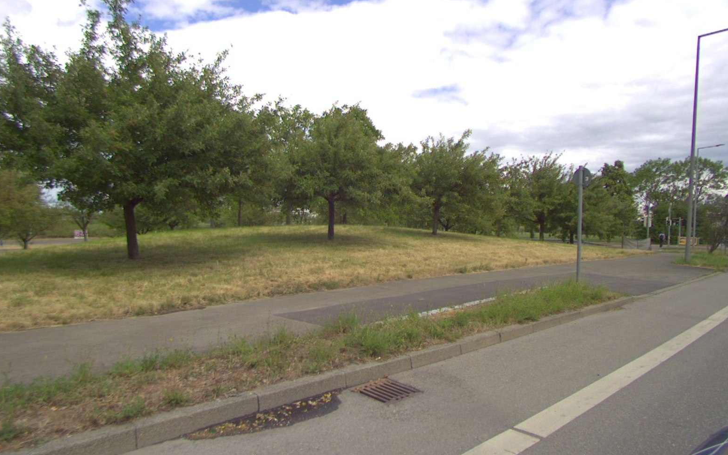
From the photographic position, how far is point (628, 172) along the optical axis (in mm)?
66839

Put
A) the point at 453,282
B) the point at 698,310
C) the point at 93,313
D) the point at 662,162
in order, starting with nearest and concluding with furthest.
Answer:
the point at 93,313
the point at 698,310
the point at 453,282
the point at 662,162

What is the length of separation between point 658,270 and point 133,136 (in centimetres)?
1860

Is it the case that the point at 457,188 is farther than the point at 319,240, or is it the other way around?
the point at 457,188

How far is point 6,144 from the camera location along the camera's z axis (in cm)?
1040

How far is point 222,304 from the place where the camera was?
8034 millimetres

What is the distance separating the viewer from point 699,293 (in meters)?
12.2

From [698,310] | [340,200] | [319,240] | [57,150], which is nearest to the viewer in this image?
[57,150]

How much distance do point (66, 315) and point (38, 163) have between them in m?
4.33

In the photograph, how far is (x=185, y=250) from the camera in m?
14.6

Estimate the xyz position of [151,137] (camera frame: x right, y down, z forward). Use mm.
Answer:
(-4482, -1828, 9472)

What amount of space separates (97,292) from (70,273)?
2046mm

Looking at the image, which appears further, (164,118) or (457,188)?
(457,188)

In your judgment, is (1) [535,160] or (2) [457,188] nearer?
(2) [457,188]

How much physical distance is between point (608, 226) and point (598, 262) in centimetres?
1774

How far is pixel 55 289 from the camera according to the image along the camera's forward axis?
7854 mm

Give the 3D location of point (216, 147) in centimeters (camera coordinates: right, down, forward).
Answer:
(-331, -173, 1020)

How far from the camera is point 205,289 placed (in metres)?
8.80

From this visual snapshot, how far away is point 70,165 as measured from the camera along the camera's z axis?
28.2 feet

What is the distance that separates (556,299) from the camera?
342 inches

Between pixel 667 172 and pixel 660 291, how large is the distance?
74958mm

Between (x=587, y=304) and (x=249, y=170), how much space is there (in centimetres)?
758

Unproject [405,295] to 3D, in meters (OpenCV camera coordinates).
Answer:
(0.84, 1.35, 9.68)
